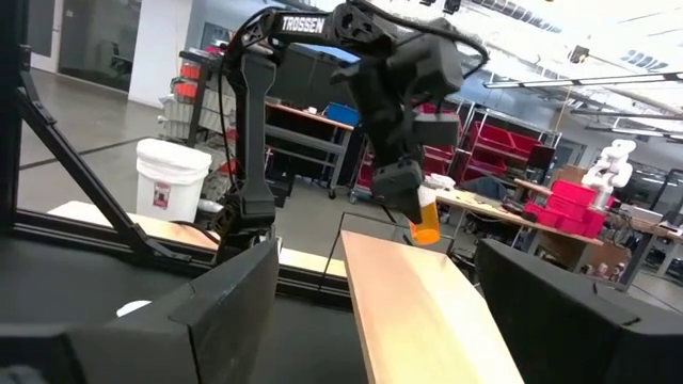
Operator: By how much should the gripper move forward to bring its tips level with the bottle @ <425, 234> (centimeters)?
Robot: 32.1 centimeters
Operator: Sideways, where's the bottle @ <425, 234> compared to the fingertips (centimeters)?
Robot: right by 9.9 centimeters
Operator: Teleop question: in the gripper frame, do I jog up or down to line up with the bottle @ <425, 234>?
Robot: down
